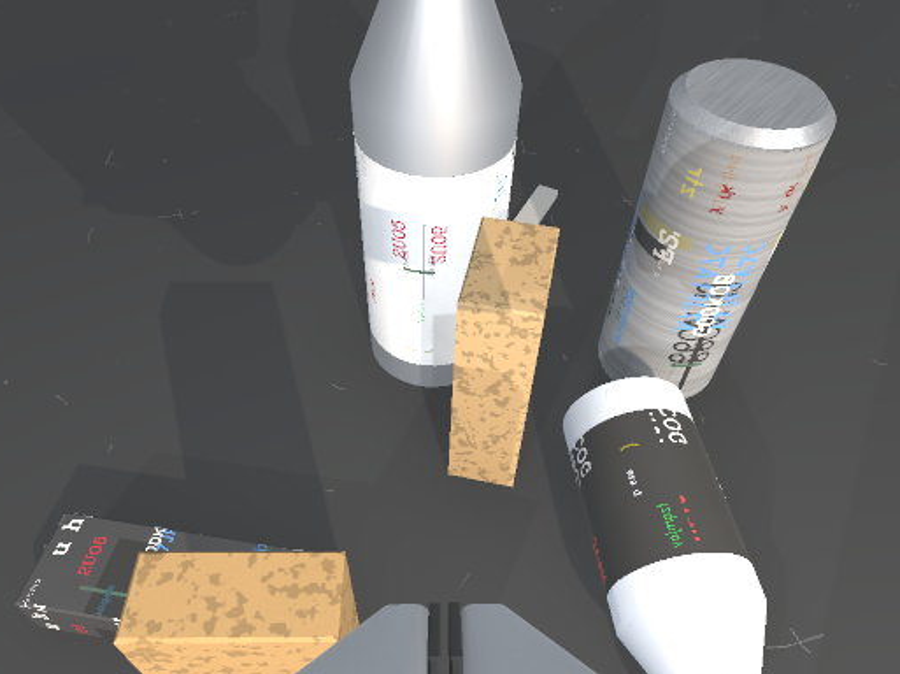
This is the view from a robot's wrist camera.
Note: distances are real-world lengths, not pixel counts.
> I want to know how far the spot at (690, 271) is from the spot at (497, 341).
84 mm
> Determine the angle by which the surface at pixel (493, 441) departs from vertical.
0°
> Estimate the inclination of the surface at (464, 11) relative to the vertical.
24°
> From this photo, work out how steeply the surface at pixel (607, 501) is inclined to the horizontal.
58°
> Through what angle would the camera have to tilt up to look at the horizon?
47°
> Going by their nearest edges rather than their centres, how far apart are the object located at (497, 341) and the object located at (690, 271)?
40 mm
